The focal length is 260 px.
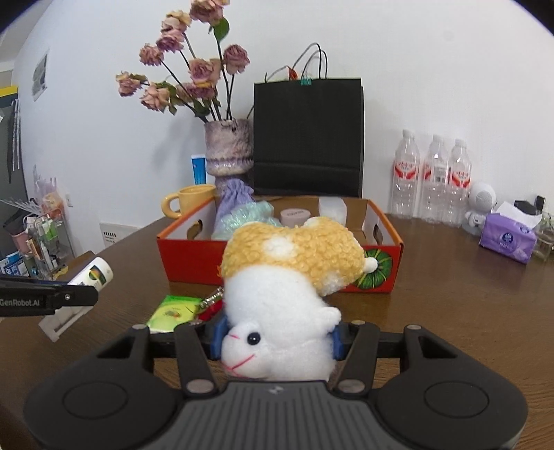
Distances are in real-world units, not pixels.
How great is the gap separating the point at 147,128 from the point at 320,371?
101.0 centimetres

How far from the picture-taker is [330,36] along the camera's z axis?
0.489 metres

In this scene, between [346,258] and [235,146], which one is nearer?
[346,258]

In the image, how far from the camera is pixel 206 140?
0.619 metres

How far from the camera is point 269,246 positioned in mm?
141

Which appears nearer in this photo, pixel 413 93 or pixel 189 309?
pixel 189 309

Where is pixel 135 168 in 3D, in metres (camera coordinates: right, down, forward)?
(-0.580, -0.336, 0.907)

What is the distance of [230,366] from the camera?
0.099 m

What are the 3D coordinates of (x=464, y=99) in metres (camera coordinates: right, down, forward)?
(0.473, -0.380, 0.437)

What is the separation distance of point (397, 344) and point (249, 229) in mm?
102

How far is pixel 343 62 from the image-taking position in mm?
515

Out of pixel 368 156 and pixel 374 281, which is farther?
pixel 368 156

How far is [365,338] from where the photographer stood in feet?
0.275

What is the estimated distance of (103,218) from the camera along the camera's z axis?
1.125 metres

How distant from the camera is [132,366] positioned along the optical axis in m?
0.058

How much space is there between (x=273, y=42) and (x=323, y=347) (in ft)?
2.490

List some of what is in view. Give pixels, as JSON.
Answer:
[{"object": "purple tissue pack", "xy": [507, 240]}]

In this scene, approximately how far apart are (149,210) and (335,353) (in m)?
1.049
